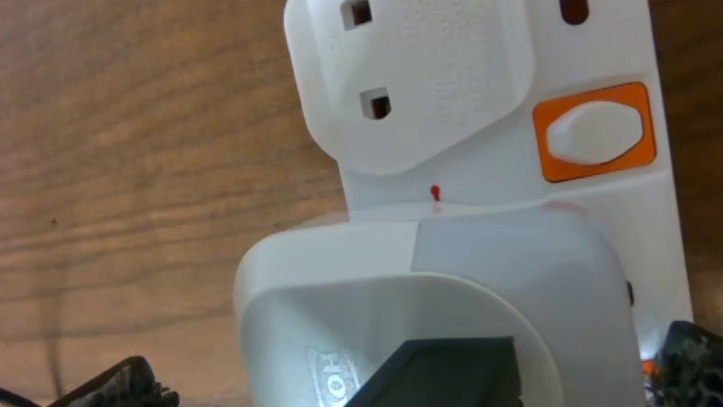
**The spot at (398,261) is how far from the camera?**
7.6 cm.

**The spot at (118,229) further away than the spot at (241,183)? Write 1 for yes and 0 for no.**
1

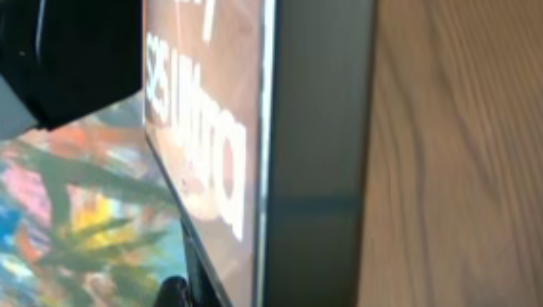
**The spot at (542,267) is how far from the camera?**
39.7 cm.

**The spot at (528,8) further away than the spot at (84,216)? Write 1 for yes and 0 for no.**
0

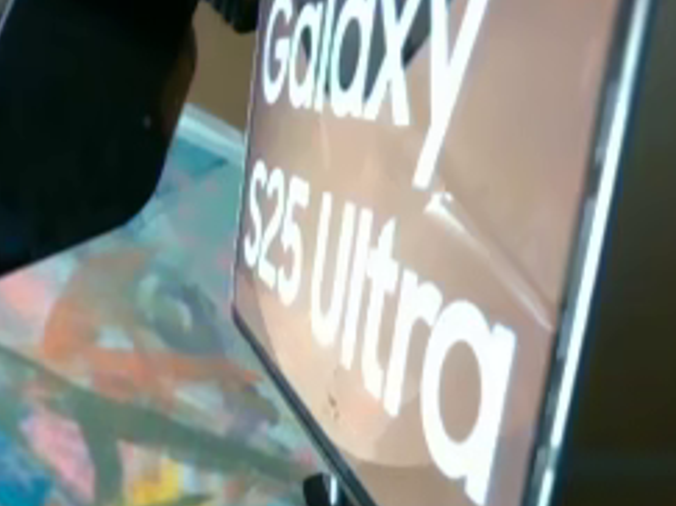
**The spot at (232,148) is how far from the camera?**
88.4 cm.

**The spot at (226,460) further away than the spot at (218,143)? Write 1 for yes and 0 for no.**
1

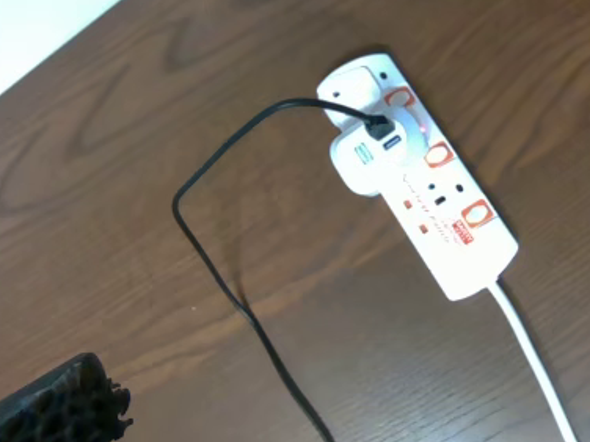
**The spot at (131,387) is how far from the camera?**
49.4 cm.

